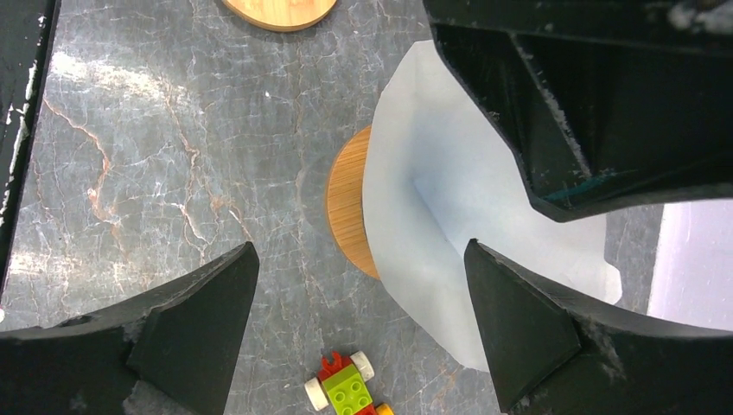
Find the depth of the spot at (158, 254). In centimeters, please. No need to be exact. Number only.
31
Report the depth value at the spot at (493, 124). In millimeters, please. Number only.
99
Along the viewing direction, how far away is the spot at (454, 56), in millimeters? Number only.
83
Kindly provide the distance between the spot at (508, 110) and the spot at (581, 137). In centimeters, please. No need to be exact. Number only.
2
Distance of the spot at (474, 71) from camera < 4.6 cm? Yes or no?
no
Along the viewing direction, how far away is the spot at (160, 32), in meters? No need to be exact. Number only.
0.30
